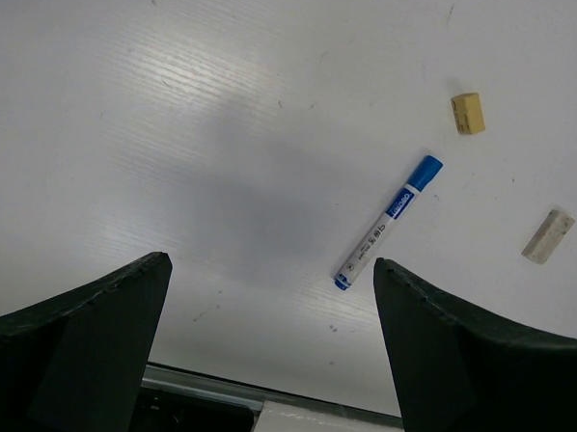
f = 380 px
pixel <27, 51> / pixel <343, 130> distance (cm) ... 25
pixel <541, 298> / pixel <306, 305> distance (cm) ... 25
pixel <288, 26> / pixel <203, 60> distance (cm) ... 7
pixel <27, 51> depth (from camera) (cm) ... 27
pixel <441, 283> z-depth (cm) ... 38
more remote of pixel <288, 26> and pixel <306, 305> ... pixel <306, 305>
nearest pick (pixel <203, 60>, pixel <541, 298>) ... pixel <203, 60>
